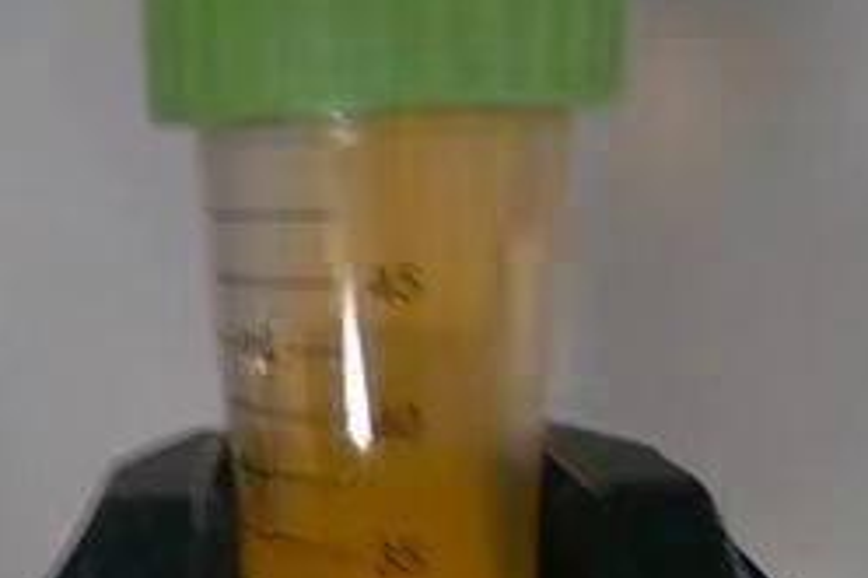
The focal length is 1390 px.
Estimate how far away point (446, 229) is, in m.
0.088
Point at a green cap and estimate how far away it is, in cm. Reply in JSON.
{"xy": [449, 8], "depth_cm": 8.2}
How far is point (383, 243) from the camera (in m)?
0.088
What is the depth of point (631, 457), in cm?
9.6
